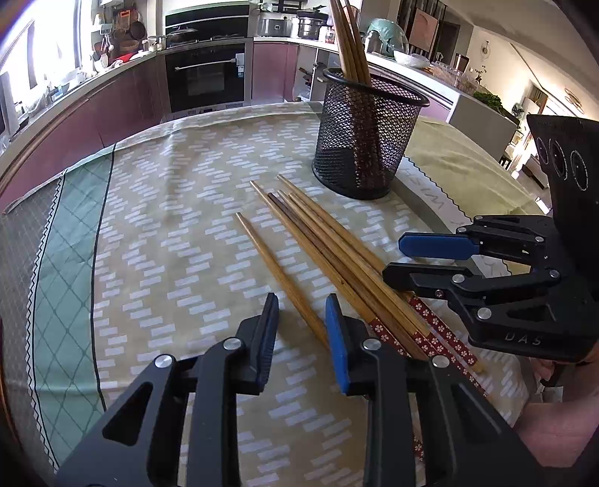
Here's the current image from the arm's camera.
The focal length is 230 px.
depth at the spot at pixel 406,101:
0.121 m.
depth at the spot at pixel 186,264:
0.136 m.
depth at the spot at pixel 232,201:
0.175 m.
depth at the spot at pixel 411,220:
0.186 m.
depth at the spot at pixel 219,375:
0.060 m.
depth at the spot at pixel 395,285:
0.133 m.
